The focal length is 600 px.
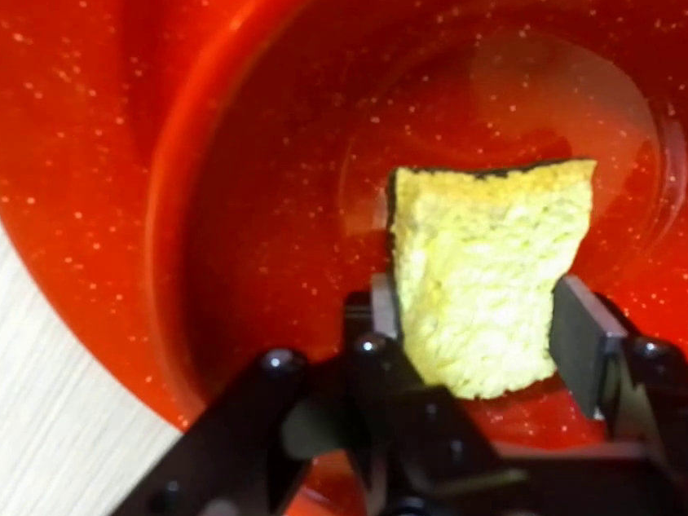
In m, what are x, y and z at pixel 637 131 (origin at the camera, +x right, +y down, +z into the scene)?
(0.081, -0.035, 0.163)

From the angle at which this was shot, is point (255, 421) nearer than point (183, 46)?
Yes

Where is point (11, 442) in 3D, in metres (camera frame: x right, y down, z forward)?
(-0.113, 0.062, 0.207)

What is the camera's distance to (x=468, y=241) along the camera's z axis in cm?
15.5

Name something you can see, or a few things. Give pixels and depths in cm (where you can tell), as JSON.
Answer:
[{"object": "bowl", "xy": [253, 165]}, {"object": "yellow sponge", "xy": [490, 230], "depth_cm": 15.4}]

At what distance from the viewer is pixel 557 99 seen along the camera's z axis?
0.16m

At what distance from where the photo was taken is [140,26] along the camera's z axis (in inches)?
5.71

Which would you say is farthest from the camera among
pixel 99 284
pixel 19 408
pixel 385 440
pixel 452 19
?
pixel 19 408

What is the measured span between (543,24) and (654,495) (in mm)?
112

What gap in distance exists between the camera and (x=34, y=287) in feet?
0.59

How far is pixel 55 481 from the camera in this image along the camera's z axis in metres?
0.22

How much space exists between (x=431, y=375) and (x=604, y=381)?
0.05 m

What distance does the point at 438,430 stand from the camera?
0.10m

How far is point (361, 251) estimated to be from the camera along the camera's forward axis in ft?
0.57

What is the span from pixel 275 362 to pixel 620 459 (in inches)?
2.50

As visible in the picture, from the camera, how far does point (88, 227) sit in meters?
0.16

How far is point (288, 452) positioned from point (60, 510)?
0.15 m

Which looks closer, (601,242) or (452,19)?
(452,19)
